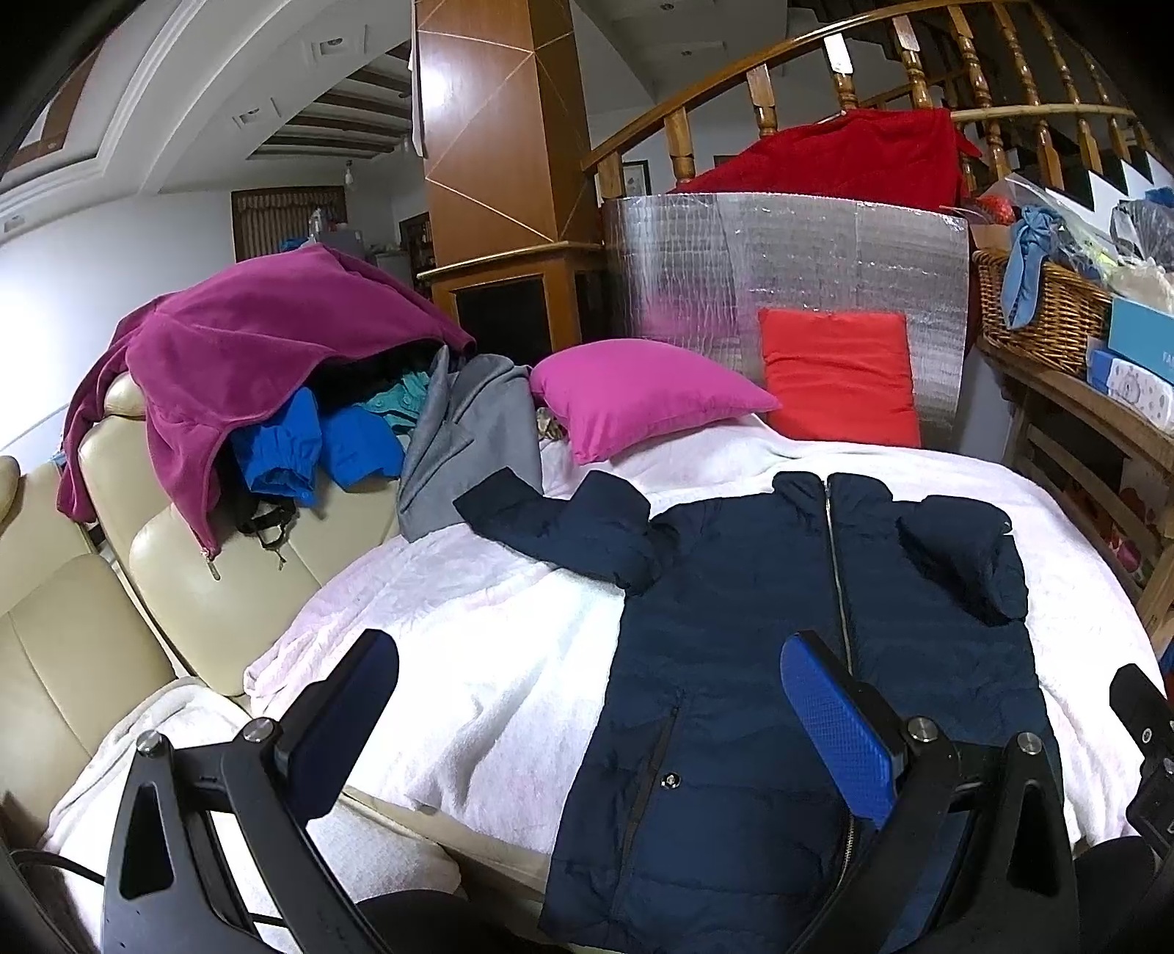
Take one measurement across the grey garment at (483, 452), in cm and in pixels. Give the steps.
True span ~ 24.2 cm
Endpoints: (410, 440), (540, 463)
Span in pixels = sqrt((540 - 410)**2 + (463 - 440)**2) = 132 px
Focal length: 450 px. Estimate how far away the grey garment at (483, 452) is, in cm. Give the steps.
Distance = focal length * true span / span in pixels = 450 * 24.2 / 132 = 82.5 cm
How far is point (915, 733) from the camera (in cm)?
5.9
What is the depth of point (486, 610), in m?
0.520
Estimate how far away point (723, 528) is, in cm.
57.6
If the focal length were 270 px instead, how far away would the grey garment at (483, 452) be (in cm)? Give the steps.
Distance = focal length * true span / span in pixels = 270 * 24.2 / 132 = 49.5 cm
